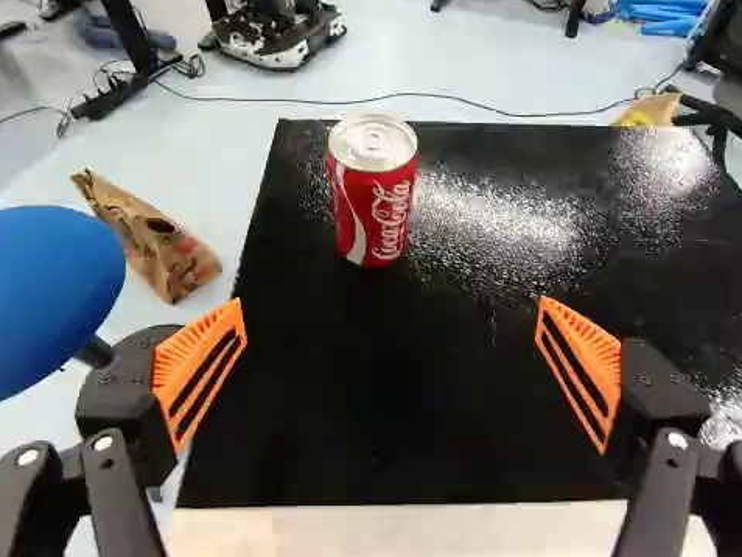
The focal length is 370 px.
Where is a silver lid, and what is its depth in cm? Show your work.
Location: (366, 140)
Edges: (329, 143), (416, 143)
Span in the image = 416 − 329 = 87 px
True span ≈ 5.4 cm
Depth = focal length × true span ÷ span in the image = 370 × 5.4 ÷ 87 = 23.0 cm
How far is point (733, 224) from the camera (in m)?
0.34
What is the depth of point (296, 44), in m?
1.89
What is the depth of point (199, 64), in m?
1.94
